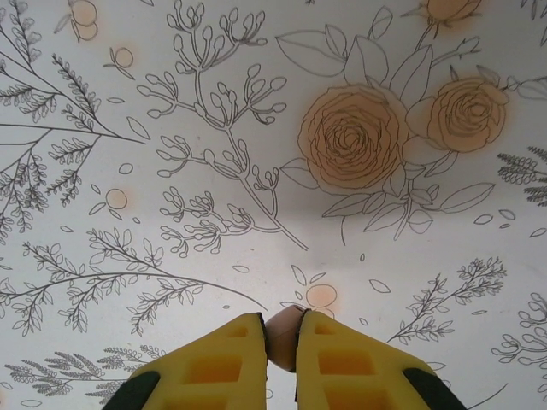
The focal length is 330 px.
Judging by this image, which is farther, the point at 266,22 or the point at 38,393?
the point at 38,393

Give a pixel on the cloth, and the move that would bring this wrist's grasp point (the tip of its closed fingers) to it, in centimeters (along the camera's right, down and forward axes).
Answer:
[214, 248], offset (-2.7, -1.8, 4.6)

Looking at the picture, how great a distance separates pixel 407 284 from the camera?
0.136 metres

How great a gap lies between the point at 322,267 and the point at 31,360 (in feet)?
0.490

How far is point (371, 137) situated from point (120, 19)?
0.331 ft

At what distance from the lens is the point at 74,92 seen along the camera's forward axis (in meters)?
0.127

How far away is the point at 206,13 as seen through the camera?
11.7 cm

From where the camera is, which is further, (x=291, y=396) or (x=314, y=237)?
(x=291, y=396)

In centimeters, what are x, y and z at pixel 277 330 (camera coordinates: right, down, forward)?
(0.0, 3.4, 9.0)

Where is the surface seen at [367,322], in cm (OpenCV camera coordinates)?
(3.9, 5.0, 14.2)

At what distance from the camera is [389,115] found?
0.395 feet

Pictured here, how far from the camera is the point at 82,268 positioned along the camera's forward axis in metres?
0.146

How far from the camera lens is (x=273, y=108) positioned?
0.123m

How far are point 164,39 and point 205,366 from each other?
110mm

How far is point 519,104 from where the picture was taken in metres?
0.116

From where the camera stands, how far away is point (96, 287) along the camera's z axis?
0.148 metres

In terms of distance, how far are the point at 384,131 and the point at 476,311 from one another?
3.33 inches
